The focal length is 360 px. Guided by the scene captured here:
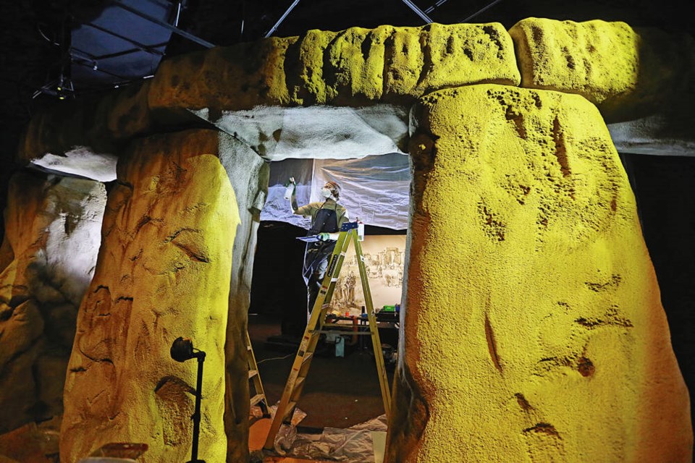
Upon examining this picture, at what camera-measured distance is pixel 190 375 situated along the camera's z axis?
5.29 ft

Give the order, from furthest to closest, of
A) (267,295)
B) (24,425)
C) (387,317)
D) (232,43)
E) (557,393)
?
1. (267,295)
2. (387,317)
3. (232,43)
4. (24,425)
5. (557,393)

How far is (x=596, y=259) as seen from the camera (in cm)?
133

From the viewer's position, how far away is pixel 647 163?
268 cm

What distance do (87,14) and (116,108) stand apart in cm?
199

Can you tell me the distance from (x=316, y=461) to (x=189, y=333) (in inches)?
60.6

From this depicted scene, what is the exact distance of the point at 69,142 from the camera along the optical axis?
2260mm

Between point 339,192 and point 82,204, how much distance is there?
2.37 m

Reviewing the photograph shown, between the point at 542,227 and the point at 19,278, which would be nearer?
the point at 542,227

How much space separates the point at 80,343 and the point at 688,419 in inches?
107

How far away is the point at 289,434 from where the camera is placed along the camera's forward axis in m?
2.84

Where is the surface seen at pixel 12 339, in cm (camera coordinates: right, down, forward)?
(-223, 72, 242)

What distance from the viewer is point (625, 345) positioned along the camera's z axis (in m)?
1.27

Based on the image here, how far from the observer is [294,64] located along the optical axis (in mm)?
1715

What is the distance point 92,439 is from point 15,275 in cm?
147

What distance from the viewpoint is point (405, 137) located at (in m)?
1.83

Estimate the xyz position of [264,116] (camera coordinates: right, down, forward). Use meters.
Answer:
(-0.41, -0.57, 1.80)

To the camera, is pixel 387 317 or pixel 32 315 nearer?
pixel 32 315

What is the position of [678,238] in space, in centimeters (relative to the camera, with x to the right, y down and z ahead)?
(230, 5, 252)

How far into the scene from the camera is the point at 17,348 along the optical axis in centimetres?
243

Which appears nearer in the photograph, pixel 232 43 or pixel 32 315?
pixel 32 315

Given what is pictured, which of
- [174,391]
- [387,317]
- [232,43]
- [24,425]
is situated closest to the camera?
[174,391]

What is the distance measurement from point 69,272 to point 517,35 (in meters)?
3.25
